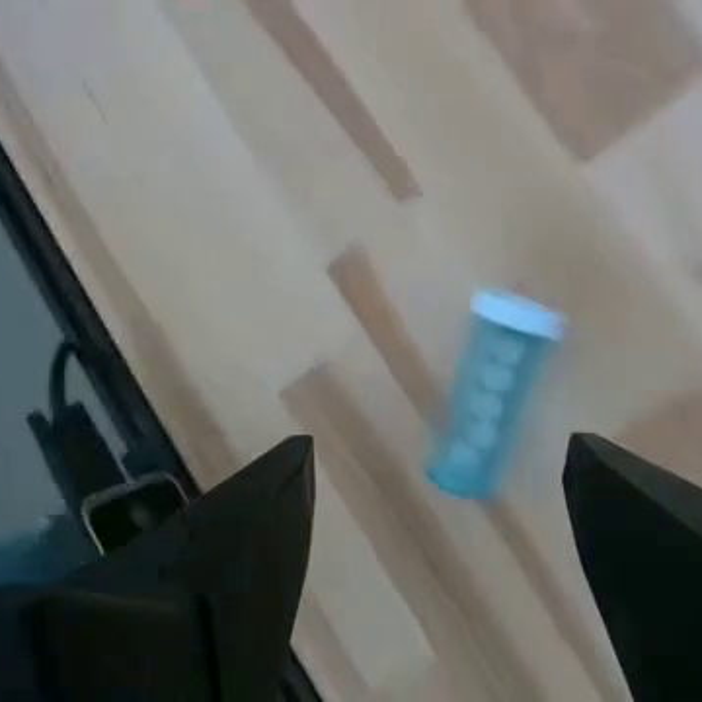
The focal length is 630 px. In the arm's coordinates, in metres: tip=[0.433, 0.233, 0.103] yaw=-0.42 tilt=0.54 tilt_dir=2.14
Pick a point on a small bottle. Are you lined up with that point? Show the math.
Small bottle: at (517, 324)
Where the gripper would land: (559, 393)
Error right in the picture: about -0.008 m
Error up in the picture: about 0.022 m
Picture right, in the arm's axes = (cos(yaw), sin(yaw)) = (cos(-0.42), sin(-0.42)) = (0.913, -0.408)
Picture up, in the arm's axes = (-sin(yaw), cos(yaw)) = (0.408, 0.913)
Move = error right * picture right + error up * picture up = -0.008 * (0.913, -0.408) + 0.022 * (0.408, 0.913) = (0.002, 0.023) m
Target = tip + move = (0.433, 0.233) + (0.002, 0.023) = (0.435, 0.256) m
Distance to move = sqrt(0.002^2 + 0.023^2) = 0.023 m
Lined up (within 0.02 m)? 0.023 >= 0.02, so no
